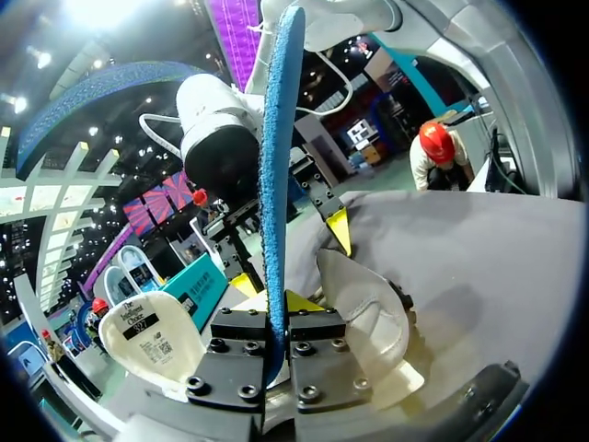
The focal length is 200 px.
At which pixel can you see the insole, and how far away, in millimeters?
[276, 165], 65 millimeters

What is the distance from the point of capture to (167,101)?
11.935ft

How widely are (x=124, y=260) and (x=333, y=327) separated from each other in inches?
251.73

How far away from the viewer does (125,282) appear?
4.021m

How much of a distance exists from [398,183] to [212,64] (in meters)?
5.086

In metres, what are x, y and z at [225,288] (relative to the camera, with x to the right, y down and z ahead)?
(-0.217, 0.243, 0.641)

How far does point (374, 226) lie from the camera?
0.377 m

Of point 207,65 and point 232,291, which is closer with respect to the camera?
point 232,291

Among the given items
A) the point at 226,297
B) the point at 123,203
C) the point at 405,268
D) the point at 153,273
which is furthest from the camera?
the point at 123,203

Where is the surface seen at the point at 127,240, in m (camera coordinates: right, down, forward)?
(-5.937, 0.760, 5.429)

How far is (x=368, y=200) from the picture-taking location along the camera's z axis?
553 mm

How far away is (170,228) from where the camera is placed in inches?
248.97

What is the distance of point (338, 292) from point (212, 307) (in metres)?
0.510

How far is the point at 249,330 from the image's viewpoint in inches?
2.79

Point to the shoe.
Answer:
(368,309)

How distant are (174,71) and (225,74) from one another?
166.2 cm

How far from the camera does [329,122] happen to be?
561.5cm

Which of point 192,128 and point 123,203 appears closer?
point 192,128

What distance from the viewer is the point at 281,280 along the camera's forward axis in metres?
0.079
